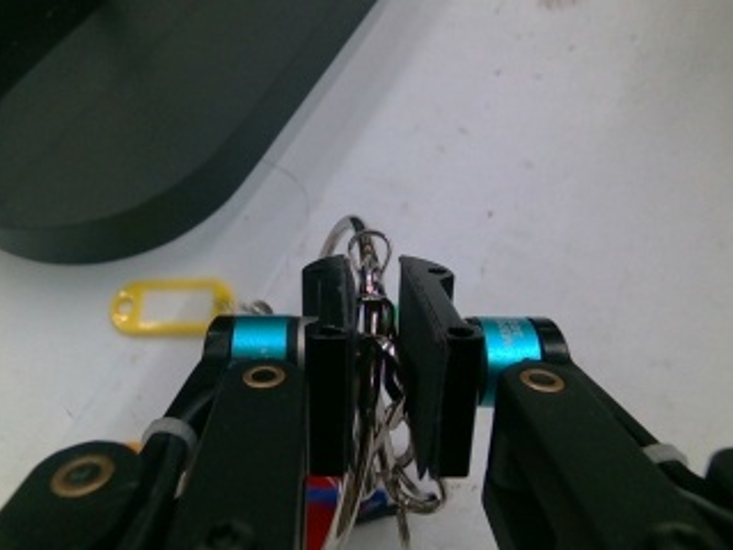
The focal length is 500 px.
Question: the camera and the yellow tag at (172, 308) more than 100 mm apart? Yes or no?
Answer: Yes.

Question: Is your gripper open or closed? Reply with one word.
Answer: Closed

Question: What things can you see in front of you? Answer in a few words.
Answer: Metal rings and clips, yellow tag, dark rounded object

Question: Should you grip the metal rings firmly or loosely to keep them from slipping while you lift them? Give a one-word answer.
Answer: Firmly

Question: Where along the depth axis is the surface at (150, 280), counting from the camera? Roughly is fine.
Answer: It's roughly 190 mm from the lens.

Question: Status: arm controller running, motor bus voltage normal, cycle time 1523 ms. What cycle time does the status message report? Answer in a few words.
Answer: 1523 ms

